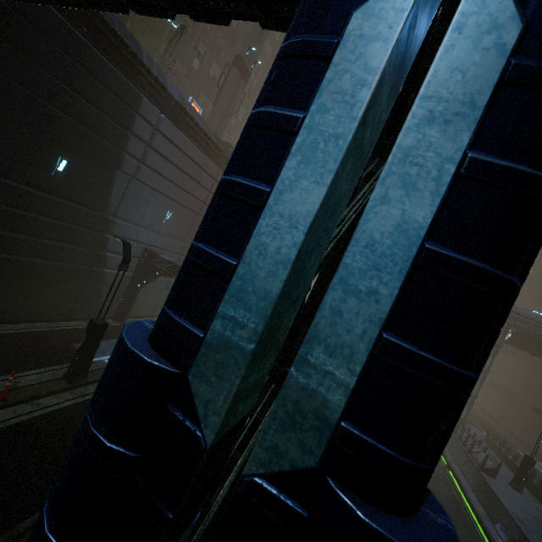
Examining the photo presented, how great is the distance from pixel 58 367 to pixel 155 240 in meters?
8.70

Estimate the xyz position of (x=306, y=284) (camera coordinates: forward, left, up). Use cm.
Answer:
(104, -14, -5)

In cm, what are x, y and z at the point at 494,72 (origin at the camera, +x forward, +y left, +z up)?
(68, -56, 50)

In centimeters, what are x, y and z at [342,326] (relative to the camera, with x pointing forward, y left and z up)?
(71, -19, -15)

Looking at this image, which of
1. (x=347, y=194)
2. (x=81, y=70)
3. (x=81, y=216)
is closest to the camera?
(x=347, y=194)

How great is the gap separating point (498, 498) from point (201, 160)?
2819 cm

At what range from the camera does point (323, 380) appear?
0.71m

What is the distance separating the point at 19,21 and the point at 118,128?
4.22m

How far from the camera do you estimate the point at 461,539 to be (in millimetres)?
13109

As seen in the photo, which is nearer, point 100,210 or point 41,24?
point 41,24

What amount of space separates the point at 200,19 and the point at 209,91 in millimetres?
30902

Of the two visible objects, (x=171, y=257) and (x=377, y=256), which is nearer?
(x=377, y=256)

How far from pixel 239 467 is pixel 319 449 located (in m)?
2.62

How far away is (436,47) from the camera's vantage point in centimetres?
325

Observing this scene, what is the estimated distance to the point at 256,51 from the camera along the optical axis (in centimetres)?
2416

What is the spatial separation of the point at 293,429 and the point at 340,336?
0.91 ft

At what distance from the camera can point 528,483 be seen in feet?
66.3

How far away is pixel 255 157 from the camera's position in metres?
0.87

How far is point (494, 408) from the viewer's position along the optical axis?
155 feet

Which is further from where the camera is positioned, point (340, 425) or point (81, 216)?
point (81, 216)

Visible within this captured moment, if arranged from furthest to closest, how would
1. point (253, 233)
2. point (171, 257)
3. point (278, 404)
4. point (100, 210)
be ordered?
point (171, 257), point (100, 210), point (253, 233), point (278, 404)

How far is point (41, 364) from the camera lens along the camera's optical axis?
1041cm

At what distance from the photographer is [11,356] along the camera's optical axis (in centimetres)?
1013
